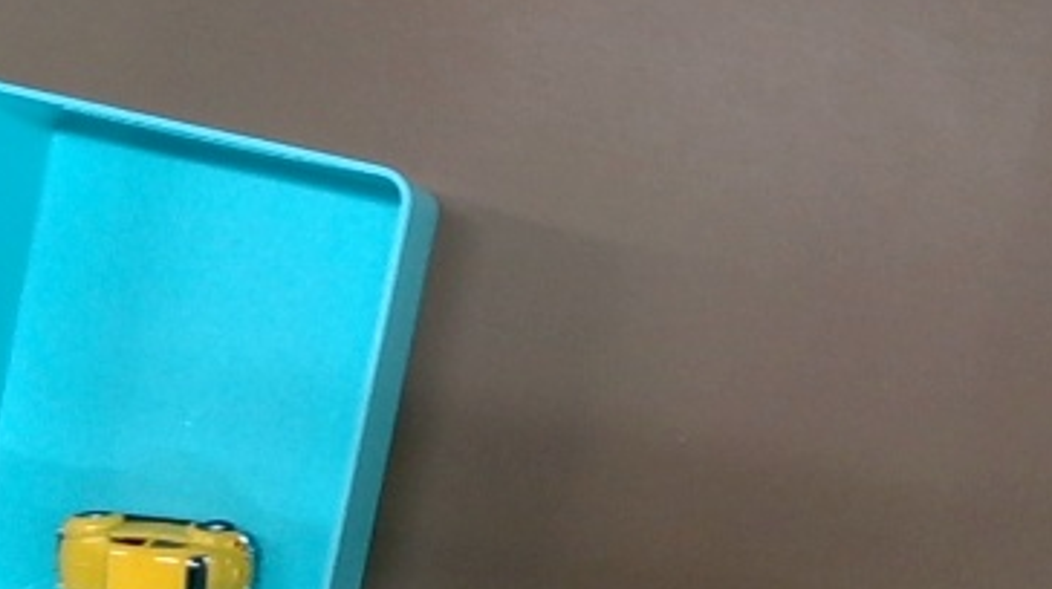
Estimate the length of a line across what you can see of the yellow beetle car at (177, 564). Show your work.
Actual size ≈ 9.9 cm
Edge pixels: (60, 555), (253, 570)
Size in pixels = sqrt((253 - 60)^2 + (570 - 555)^2) = 194 px
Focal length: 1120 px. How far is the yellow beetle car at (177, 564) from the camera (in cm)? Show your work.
Distance from the camera = focal length * actual size / size in pixels = 1120 * 9.9 / 194 = 57.2 cm
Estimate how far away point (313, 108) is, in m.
0.61
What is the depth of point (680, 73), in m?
0.60
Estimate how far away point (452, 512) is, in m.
0.61
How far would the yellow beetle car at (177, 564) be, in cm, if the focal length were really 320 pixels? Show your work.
Distance from the camera = focal length * actual size / size in pixels = 320 * 9.9 / 194 = 16.3 cm
